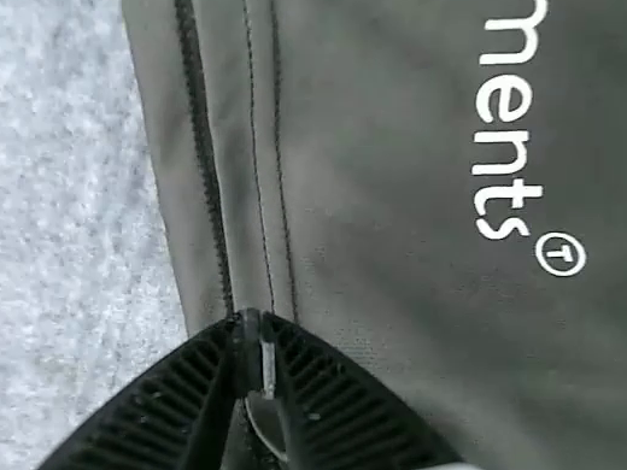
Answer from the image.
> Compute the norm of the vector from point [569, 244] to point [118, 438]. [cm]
approx. 11.9 centimetres
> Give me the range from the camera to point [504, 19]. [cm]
approx. 13.9 centimetres
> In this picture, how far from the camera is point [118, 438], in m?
approx. 0.086 metres
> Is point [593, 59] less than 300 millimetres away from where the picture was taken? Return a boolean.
true
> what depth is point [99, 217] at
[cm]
approx. 15.0 centimetres
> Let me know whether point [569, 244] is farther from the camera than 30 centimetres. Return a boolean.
false
